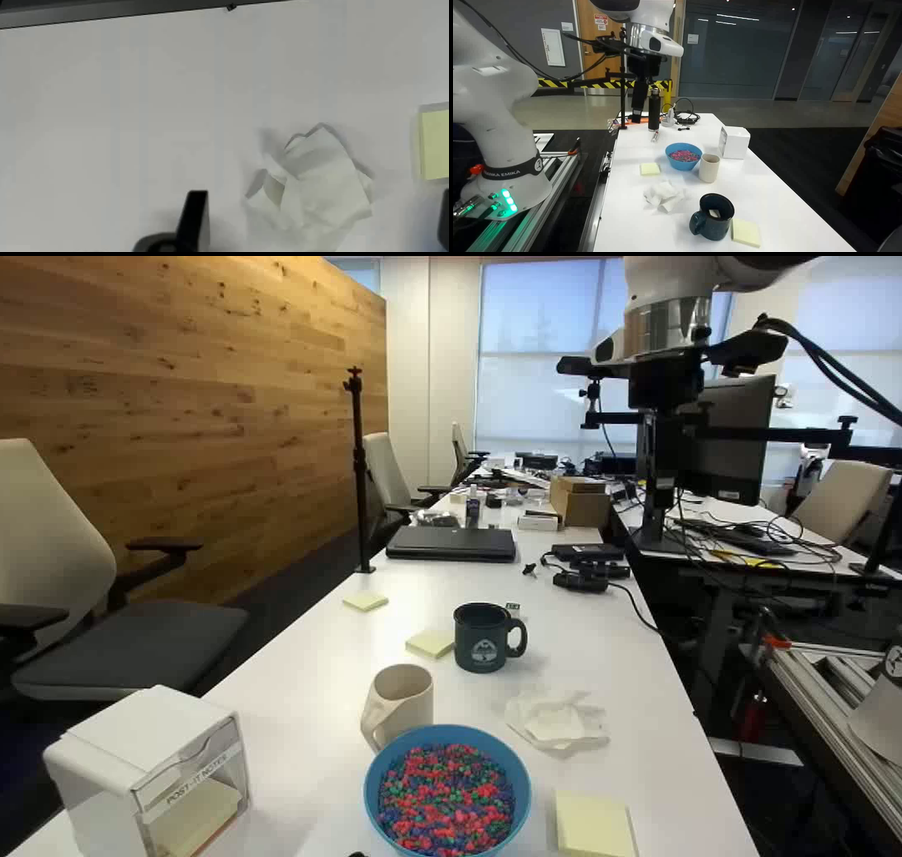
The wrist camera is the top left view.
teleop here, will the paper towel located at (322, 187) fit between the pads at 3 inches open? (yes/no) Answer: No
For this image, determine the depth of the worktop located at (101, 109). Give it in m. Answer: 0.495 metres
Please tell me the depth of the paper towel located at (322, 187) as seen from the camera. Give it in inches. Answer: 20.0 inches
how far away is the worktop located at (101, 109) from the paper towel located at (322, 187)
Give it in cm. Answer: 27.0 centimetres
